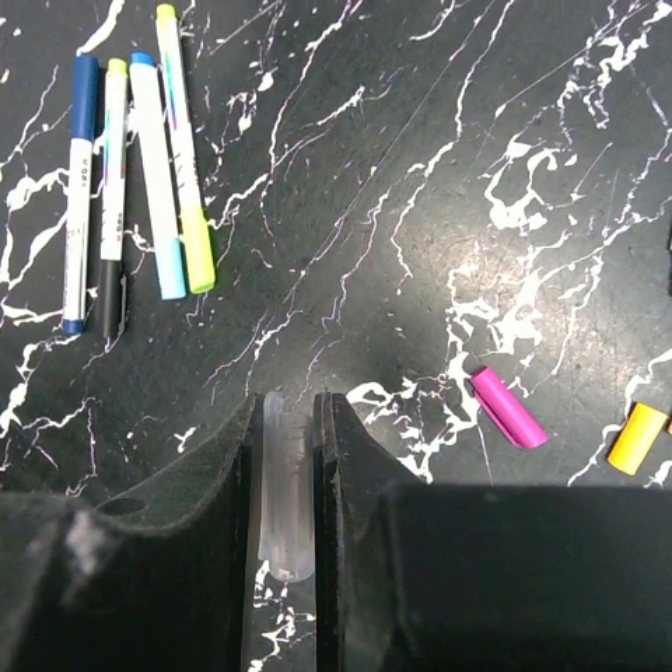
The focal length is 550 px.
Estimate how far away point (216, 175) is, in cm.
27.7
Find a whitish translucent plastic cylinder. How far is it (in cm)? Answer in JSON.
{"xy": [283, 490], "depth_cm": 13.0}
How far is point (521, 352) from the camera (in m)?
0.26
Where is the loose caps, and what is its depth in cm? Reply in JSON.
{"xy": [640, 438], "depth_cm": 24.1}
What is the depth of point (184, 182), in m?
0.27
